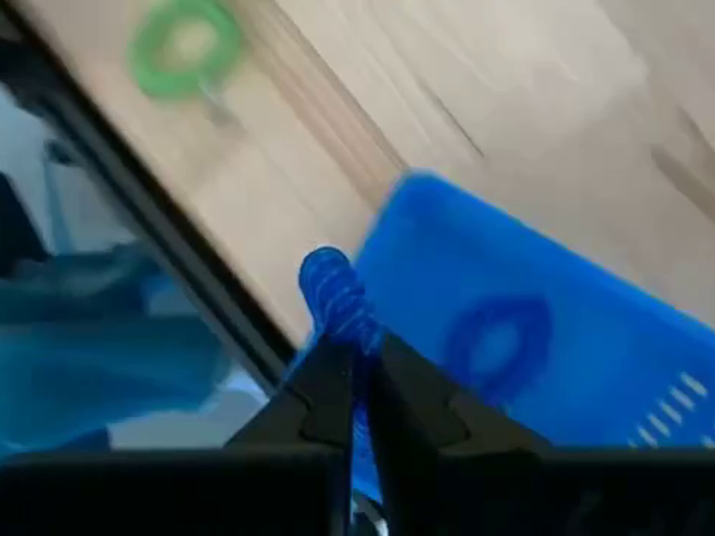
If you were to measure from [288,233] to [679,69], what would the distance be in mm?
171

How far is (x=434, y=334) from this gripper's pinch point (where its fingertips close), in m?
0.121

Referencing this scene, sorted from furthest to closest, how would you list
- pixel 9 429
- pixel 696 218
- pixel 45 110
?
pixel 9 429, pixel 45 110, pixel 696 218

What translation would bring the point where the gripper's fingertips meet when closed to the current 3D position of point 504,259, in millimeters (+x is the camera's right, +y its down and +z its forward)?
(62, -22, 106)

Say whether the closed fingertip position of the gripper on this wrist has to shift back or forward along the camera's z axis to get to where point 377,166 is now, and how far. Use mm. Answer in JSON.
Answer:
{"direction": "forward", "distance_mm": 107}

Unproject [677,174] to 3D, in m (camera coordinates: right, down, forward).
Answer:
(0.127, -0.037, 0.204)

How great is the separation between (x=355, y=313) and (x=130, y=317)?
0.462m

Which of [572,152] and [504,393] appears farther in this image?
[504,393]

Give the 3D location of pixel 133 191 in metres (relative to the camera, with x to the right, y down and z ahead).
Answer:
(-0.110, -0.038, 0.228)

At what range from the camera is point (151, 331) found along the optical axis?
19.56 inches

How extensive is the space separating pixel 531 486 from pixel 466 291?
0.183 m

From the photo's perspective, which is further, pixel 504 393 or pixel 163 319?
pixel 163 319

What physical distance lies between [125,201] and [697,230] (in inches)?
9.99

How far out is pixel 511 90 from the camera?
0.204 metres

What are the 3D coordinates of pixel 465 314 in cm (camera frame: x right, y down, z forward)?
(4.8, 2.1, 22.2)

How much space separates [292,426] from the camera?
2.45 inches

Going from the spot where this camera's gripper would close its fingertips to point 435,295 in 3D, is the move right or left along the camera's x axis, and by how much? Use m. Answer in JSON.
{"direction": "right", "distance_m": 0.034}

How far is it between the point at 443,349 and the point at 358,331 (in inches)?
5.38

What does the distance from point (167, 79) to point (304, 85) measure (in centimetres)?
6.1

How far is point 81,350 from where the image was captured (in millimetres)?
452

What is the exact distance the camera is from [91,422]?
486 mm

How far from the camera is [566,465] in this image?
3.7cm

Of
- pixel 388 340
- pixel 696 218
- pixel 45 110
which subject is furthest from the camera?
pixel 45 110

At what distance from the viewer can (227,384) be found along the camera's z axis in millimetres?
557

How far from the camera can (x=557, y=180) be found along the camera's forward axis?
0.209 meters

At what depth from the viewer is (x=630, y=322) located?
21.4 cm

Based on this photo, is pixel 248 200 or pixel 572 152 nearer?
pixel 572 152
